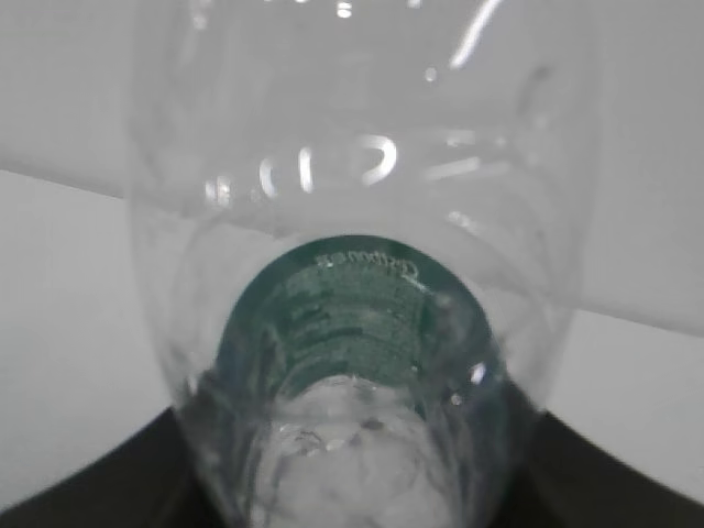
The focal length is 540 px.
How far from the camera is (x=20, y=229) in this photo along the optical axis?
436mm

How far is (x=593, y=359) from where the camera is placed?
15.75 inches

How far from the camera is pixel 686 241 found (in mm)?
448

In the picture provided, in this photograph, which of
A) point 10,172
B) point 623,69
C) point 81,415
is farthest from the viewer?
point 10,172

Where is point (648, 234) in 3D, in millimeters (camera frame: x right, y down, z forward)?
(244, -8, 453)

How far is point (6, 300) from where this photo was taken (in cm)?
36.0

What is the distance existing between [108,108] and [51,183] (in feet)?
0.32

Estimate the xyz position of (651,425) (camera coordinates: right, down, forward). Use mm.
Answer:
(189, 116, 347)

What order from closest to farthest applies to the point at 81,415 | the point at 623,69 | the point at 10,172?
the point at 81,415 < the point at 623,69 < the point at 10,172

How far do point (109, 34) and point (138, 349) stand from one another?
0.27 m

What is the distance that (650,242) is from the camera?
0.46 metres

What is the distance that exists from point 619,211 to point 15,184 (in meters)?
0.53

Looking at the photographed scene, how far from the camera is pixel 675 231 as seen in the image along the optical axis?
17.57 inches

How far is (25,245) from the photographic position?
41.7cm

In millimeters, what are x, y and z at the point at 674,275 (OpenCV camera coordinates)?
(274, 27, 466)

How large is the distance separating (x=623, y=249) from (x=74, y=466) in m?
0.43

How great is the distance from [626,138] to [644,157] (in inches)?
0.86

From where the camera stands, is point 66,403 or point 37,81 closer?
point 66,403

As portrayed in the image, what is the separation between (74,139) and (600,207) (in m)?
0.47

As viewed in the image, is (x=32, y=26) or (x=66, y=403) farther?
(x=32, y=26)

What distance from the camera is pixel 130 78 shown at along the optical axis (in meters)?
0.46

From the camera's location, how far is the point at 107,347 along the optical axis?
33.7 centimetres
